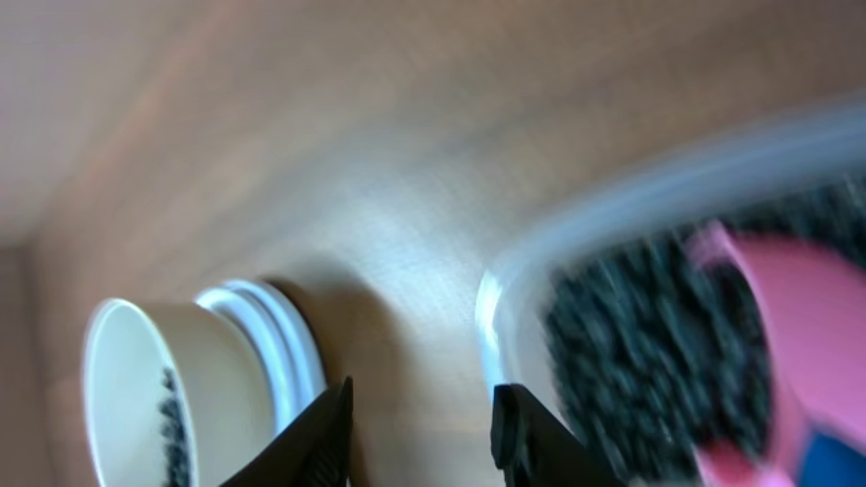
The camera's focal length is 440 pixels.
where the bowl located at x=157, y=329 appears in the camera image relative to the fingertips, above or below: Above.
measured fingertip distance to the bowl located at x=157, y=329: 22 cm.
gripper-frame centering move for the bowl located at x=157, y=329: 16 cm left / 8 cm down.
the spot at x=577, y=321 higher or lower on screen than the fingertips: Higher.
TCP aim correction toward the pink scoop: 11 cm right / 1 cm up.
